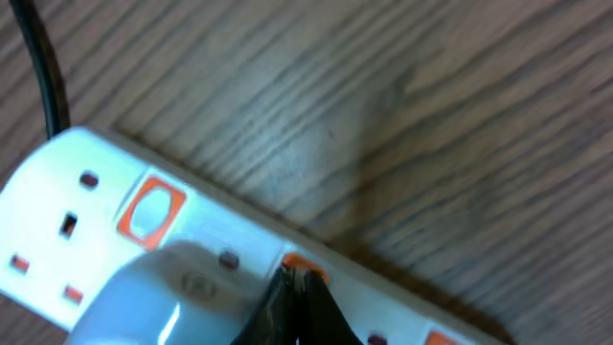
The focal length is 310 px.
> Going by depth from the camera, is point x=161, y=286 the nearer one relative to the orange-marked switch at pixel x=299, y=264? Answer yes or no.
Yes.
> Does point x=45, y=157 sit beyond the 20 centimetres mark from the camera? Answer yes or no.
No.
